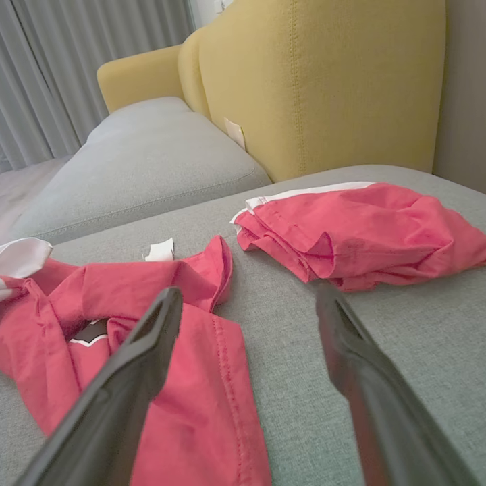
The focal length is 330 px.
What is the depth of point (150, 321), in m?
0.092
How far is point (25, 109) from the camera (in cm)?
313.2
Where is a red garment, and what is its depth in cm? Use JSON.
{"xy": [203, 441], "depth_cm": 16.6}
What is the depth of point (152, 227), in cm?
42.0
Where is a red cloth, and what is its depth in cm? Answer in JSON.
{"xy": [362, 237], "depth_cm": 22.8}
